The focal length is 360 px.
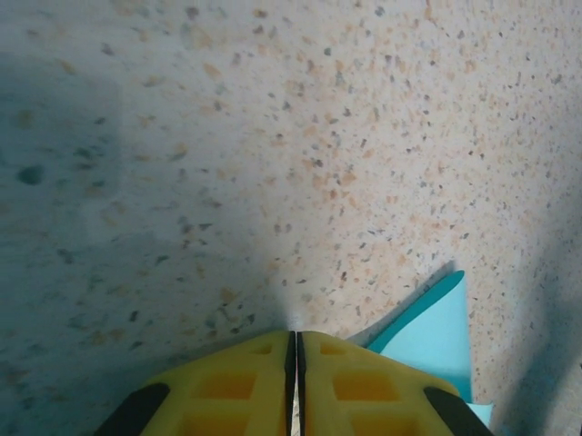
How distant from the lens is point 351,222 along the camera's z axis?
101 mm

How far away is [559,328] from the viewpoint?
0.23 m

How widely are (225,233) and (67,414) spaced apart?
45mm

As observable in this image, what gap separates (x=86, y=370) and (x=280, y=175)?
56 millimetres

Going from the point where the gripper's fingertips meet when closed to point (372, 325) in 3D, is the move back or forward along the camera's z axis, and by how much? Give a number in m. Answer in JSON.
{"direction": "forward", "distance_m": 0.021}

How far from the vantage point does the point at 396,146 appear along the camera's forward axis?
106 millimetres

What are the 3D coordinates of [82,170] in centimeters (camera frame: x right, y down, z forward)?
(-3.6, -0.8, 6.1)

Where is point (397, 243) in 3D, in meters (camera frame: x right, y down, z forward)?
(0.035, 0.009, 0.114)

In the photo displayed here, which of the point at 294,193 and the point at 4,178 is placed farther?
the point at 294,193

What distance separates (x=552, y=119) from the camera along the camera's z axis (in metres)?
0.17

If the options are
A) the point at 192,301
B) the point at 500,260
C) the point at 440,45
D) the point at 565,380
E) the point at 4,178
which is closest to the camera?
the point at 4,178

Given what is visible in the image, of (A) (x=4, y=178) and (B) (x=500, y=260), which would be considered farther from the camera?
(B) (x=500, y=260)

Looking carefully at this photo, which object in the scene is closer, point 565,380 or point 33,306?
point 33,306

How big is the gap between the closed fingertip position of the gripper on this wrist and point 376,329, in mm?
36

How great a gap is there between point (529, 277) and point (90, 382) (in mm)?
199

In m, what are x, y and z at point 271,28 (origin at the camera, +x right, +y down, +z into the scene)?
(-0.004, -0.041, 0.077)

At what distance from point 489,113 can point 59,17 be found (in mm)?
137

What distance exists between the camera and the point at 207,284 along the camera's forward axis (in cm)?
7.8

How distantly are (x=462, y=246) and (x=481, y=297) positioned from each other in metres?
0.03

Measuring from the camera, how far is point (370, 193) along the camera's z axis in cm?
10.3

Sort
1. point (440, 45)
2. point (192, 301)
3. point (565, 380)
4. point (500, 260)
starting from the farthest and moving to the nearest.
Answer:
point (565, 380) → point (500, 260) → point (440, 45) → point (192, 301)

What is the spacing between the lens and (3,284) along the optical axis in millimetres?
57

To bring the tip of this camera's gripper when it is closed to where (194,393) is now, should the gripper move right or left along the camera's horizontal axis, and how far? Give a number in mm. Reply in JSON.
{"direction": "left", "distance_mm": 18}

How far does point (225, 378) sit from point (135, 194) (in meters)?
0.04

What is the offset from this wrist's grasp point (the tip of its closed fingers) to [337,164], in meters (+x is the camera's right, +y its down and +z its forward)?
(0.011, -0.048, 0.001)

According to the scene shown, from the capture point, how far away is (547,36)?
0.490ft

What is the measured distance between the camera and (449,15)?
110mm
